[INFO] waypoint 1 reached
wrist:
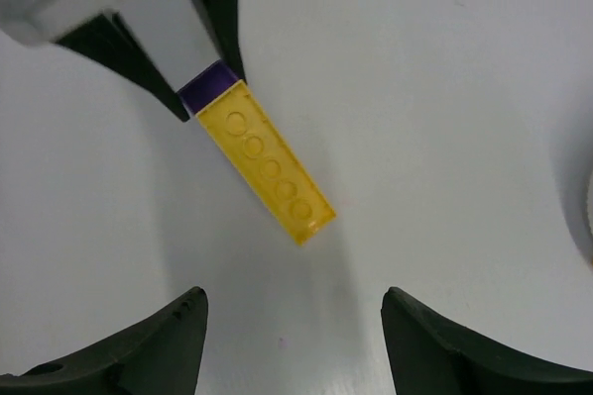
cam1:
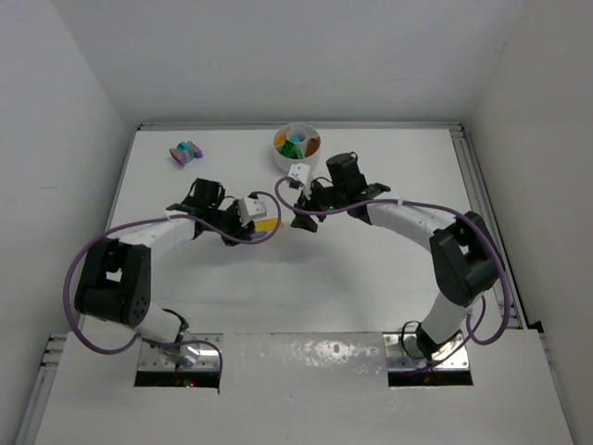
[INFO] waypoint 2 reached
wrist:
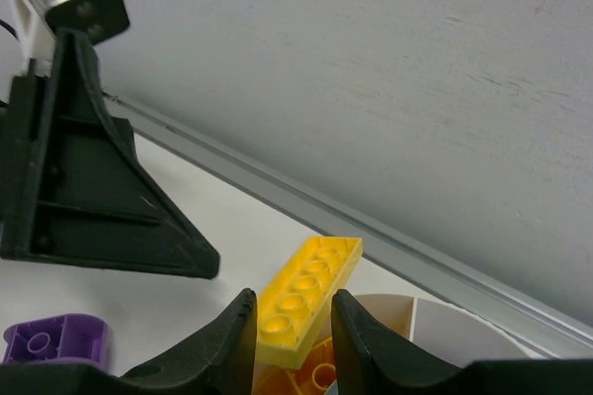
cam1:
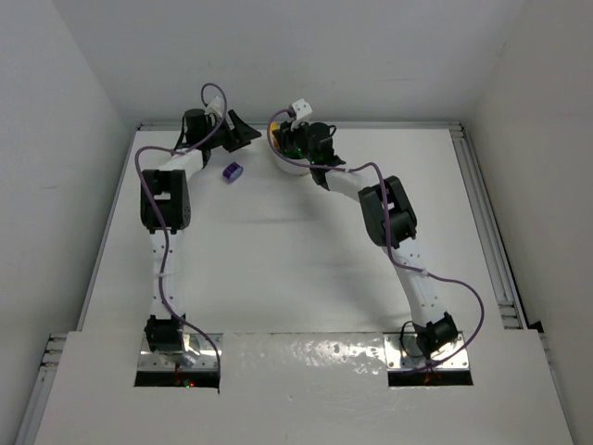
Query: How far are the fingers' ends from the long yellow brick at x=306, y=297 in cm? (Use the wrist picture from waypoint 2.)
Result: 1.7 cm
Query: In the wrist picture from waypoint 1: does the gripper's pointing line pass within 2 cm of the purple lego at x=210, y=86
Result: no
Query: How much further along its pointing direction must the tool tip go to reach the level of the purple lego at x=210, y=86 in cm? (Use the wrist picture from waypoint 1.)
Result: 12.8 cm
